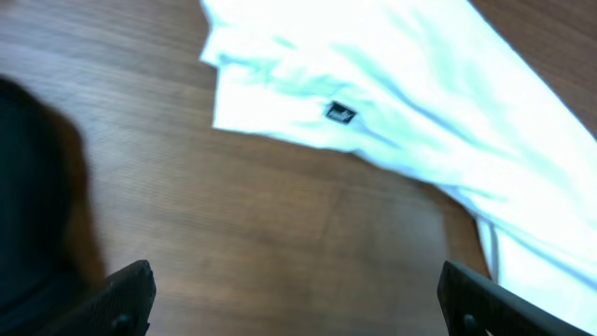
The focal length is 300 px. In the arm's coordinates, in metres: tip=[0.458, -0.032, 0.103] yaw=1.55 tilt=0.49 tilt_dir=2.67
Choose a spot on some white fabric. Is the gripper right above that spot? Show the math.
White fabric: at (463, 124)
Going straight down, the gripper lands at: (259, 213)
Error right in the picture ≈ 0.128 m
Error up in the picture ≈ 0.062 m
Picture right, in the arm's axes = (cos(yaw), sin(yaw)) = (cos(1.55), sin(1.55)) = (0.021, 1.000)
Picture up, in the arm's axes = (-sin(yaw), cos(yaw)) = (-1.000, 0.021)
Move = error right × picture right + error up × picture up = 0.128 × (0.021, 1.000) + 0.062 × (-1.000, 0.021) = (-0.059, 0.129) m
Goal = tip + move = (0.458, -0.032) + (-0.059, 0.129) = (0.399, 0.097) m
Distance to move = √((-0.059)² + 0.129²) = 0.142 m
Lined up (within 0.02 m)? 0.142 ≥ 0.02, so no
